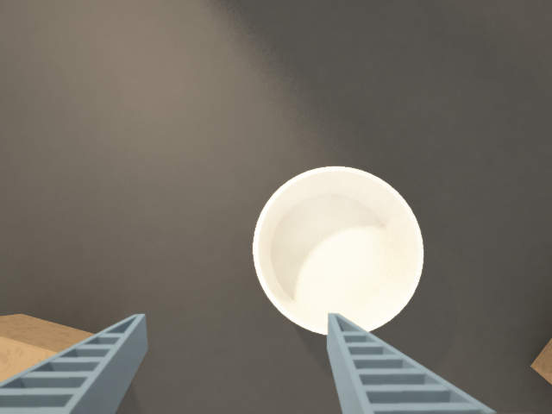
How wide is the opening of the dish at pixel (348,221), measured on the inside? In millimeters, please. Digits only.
70
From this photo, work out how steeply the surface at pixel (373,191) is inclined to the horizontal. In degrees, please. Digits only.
84
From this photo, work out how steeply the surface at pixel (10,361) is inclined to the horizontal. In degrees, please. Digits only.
0
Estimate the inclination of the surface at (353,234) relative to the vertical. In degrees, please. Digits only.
90
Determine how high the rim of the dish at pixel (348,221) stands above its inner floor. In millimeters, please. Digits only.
28
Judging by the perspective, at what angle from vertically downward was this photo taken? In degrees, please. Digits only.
12
